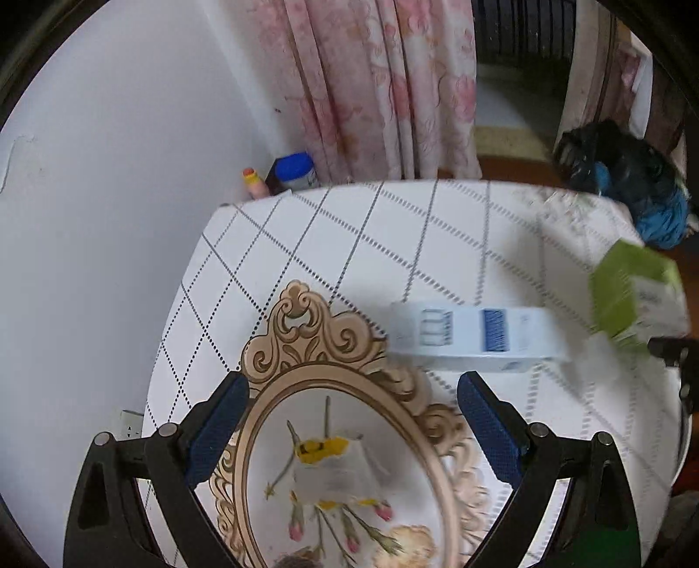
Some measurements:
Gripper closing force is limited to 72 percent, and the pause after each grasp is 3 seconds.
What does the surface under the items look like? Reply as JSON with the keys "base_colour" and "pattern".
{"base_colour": "white", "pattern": "diagonal criss-cross lines with an ornate frame and flowers"}
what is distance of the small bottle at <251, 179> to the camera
78.3 centimeters
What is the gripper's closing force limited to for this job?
The gripper's closing force is limited to 72 percent.
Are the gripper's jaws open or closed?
Open.
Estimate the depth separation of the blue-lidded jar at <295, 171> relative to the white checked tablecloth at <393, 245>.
57.3 centimeters
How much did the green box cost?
Can't tell from the photo.
